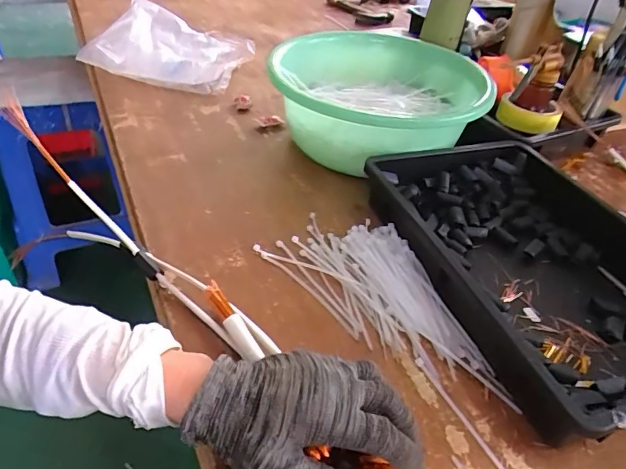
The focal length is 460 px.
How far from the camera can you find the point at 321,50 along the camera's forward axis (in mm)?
746

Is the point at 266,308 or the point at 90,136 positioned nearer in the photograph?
the point at 266,308

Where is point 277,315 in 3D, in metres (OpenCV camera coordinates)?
(-0.035, 0.079, 0.451)

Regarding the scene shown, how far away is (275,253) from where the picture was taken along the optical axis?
512 mm

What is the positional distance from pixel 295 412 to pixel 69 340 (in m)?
0.157

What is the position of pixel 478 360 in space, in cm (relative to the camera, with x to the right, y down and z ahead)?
(15.1, 11.5, 42.1)

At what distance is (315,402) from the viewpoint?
0.277 meters

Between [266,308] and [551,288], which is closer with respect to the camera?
[266,308]

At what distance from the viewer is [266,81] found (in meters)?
0.826

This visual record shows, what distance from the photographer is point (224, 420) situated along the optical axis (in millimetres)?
278

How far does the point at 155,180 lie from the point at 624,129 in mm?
842

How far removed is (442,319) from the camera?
444 mm

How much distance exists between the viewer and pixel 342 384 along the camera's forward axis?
0.300 metres

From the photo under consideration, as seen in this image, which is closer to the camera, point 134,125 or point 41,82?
point 134,125

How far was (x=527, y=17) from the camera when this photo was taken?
97.2 centimetres

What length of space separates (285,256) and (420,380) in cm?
19.0

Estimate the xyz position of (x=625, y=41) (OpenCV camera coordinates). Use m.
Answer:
(0.489, -0.302, 0.722)

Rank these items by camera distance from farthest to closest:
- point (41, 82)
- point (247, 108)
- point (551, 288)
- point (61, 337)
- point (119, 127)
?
point (41, 82) → point (247, 108) → point (119, 127) → point (551, 288) → point (61, 337)

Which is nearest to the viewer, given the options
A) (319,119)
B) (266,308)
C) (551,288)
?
(266,308)

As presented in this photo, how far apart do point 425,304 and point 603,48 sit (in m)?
0.646

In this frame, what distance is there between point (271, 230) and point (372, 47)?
39.5 centimetres

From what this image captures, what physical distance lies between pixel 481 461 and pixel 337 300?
0.189 m

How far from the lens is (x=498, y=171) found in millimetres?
614
